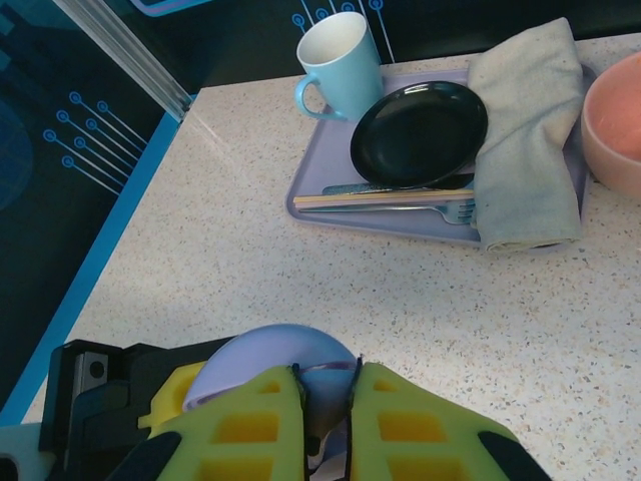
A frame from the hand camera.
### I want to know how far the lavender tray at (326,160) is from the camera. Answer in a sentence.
The lavender tray at (326,160) sits about 489 mm away.

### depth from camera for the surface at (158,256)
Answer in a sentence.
I'd estimate 550 mm.

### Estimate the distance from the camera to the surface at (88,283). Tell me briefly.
605 mm from the camera.

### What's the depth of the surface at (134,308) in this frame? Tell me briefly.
Around 523 mm.

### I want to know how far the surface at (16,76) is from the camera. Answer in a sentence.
It's roughly 538 mm from the lens.

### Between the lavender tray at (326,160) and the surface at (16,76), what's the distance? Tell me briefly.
About 449 mm.

